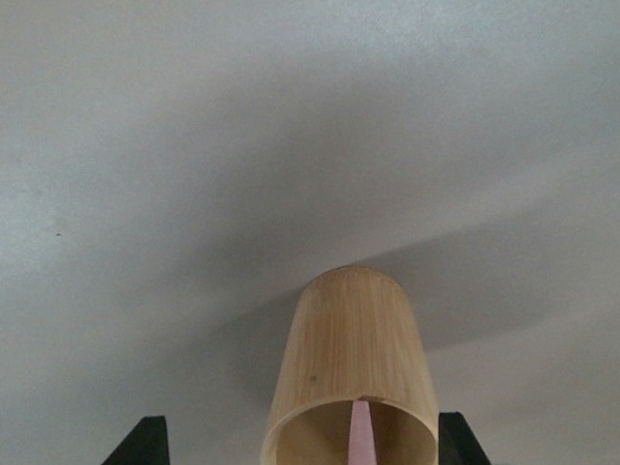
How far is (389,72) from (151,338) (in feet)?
0.808

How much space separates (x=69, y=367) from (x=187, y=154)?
0.648ft

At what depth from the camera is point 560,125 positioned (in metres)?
0.262

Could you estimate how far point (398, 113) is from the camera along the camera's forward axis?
0.269 metres

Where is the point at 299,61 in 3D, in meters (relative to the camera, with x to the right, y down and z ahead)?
(-0.006, -0.097, 0.265)

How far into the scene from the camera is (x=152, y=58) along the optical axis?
0.273 metres

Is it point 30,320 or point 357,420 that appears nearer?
point 357,420

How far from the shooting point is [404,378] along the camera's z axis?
0.209 m

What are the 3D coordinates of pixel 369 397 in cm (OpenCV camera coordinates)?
(2.6, 7.1, 19.3)

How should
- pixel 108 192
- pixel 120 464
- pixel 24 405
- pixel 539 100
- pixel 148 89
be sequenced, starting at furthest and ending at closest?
pixel 24 405 > pixel 108 192 > pixel 148 89 > pixel 539 100 > pixel 120 464

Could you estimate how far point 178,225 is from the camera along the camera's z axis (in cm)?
30.8

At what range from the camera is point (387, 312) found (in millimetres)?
259

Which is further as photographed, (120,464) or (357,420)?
(357,420)

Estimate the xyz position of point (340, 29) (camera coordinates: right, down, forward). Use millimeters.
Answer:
(17, -112, 257)

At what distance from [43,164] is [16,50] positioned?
0.066 metres

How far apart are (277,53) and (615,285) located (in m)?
0.262

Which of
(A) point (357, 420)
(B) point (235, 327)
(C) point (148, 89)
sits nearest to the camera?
(A) point (357, 420)

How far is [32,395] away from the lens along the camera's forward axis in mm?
368

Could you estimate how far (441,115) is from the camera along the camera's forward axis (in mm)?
267

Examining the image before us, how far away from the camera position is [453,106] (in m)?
0.265

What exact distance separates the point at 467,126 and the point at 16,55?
26.7 centimetres

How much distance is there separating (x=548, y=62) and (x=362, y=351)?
0.190m

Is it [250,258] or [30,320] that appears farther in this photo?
[30,320]
